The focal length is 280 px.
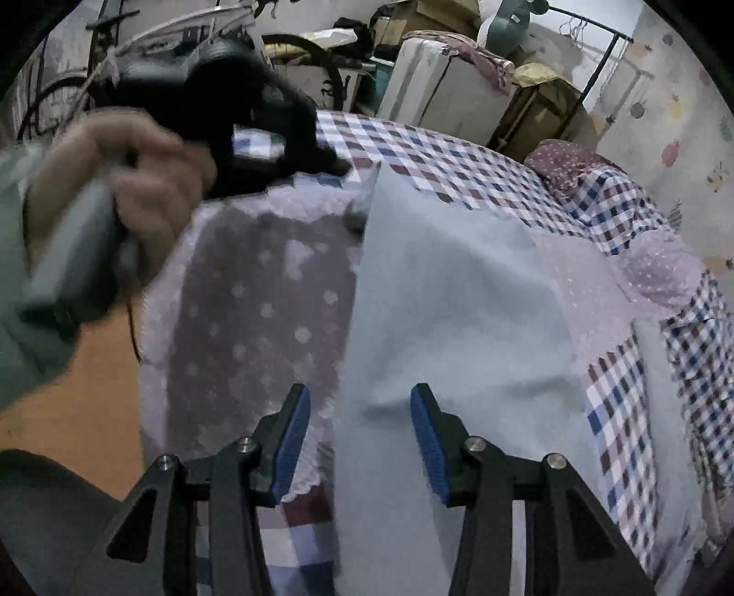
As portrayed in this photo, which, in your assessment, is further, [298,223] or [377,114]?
[377,114]

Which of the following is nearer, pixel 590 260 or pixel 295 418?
pixel 295 418

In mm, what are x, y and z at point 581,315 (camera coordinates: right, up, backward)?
(312, 3, -311)

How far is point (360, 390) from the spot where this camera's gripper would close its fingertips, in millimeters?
28

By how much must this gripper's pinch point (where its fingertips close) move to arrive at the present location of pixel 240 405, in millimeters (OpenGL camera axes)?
(-72, -15, -18)

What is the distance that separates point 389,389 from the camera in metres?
0.159

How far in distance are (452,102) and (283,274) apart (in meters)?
1.009

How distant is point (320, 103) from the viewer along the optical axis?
1.013 metres

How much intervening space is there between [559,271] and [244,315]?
1.411 ft

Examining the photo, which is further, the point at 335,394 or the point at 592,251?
the point at 592,251

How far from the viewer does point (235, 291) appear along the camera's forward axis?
0.583ft

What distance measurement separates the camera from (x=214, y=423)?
142 millimetres

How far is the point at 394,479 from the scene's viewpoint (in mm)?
128

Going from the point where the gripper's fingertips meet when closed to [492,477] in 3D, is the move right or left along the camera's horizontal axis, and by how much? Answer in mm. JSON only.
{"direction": "right", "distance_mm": 33}

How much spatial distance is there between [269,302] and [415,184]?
23.1 cm

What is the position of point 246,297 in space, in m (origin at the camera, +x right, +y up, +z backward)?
(-0.077, 0.013, -0.176)

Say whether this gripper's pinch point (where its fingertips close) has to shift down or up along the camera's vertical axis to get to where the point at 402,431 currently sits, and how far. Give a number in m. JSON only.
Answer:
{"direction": "down", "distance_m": 0.026}

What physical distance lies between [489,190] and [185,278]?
466mm

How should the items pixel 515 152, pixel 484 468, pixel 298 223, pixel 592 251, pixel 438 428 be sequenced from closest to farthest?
pixel 484 468 < pixel 438 428 < pixel 298 223 < pixel 592 251 < pixel 515 152

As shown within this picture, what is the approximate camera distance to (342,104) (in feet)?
3.464

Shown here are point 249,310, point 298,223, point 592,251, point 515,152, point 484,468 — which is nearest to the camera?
point 484,468

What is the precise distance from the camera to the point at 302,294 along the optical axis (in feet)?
0.592

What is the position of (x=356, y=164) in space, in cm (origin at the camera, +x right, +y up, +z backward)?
(-0.7, 17.5, -29.0)

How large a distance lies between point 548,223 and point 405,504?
550 mm

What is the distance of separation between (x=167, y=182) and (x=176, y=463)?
105 millimetres

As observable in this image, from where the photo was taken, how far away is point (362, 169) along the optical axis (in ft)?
0.941

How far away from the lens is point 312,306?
177 millimetres
